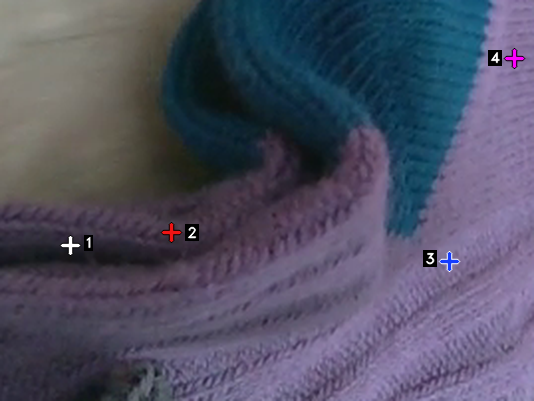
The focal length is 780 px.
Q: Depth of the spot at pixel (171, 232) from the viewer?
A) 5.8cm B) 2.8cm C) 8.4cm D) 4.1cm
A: C
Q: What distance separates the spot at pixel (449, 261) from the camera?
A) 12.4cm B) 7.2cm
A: A
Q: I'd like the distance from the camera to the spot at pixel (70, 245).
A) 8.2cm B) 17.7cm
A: A
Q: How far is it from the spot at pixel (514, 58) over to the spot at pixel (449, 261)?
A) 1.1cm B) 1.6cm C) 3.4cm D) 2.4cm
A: C
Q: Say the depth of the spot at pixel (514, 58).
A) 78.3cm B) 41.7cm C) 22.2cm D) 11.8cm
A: D
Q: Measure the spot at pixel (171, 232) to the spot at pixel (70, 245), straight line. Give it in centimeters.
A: 1.0cm
